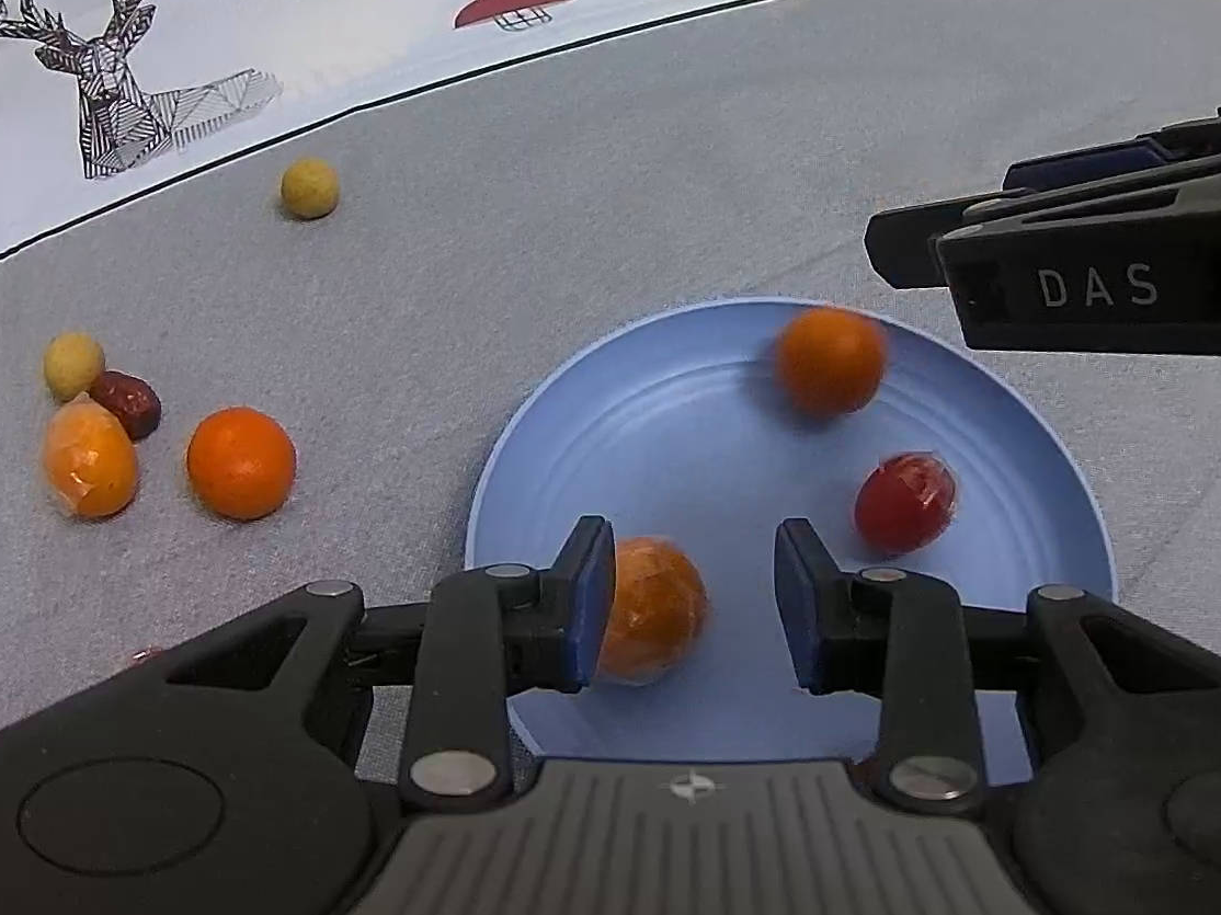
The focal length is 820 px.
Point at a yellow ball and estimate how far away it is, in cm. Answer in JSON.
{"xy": [73, 364], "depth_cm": 24.4}
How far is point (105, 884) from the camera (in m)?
0.04
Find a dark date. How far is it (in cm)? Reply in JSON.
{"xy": [128, 402], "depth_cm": 24.2}
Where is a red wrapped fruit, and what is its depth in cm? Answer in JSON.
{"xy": [906, 502], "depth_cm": 24.4}
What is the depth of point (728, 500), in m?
0.26
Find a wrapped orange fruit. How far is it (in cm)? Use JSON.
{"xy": [90, 460], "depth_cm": 21.3}
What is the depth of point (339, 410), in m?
0.27
